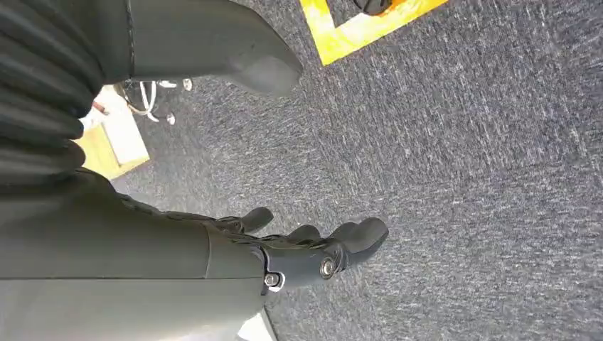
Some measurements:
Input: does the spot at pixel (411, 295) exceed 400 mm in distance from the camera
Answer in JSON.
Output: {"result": true}
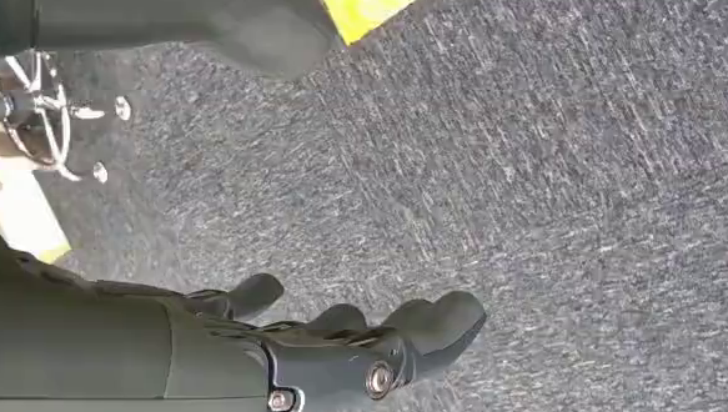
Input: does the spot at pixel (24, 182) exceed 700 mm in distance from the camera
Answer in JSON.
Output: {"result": true}
